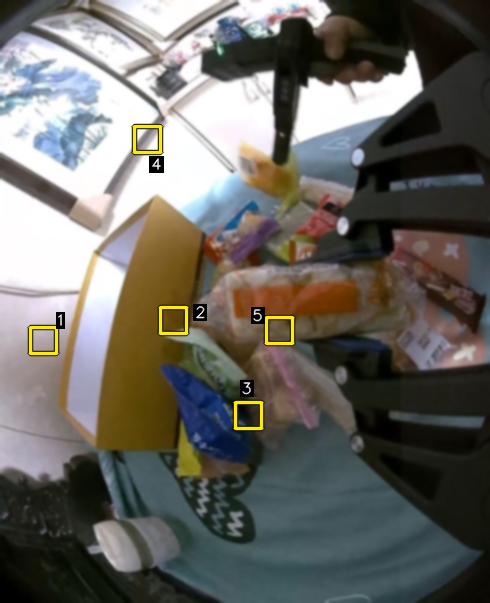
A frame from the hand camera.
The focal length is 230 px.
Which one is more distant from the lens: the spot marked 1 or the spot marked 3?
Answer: the spot marked 1
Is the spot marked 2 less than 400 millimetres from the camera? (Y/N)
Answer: Y
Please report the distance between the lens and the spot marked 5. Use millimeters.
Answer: about 90 millimetres
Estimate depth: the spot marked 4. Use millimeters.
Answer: about 623 millimetres
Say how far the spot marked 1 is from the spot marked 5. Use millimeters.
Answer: about 460 millimetres
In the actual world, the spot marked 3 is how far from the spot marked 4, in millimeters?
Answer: about 873 millimetres
